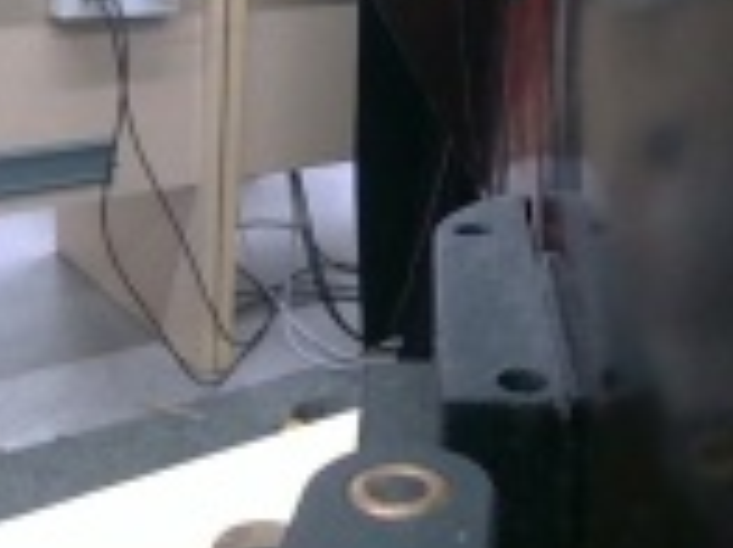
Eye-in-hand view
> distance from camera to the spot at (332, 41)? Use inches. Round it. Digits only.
73
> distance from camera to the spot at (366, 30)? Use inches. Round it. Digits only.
63
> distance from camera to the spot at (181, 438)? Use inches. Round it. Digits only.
71
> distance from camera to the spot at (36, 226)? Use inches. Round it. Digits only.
96
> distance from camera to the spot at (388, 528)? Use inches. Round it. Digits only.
3
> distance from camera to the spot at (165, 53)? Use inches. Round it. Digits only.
67
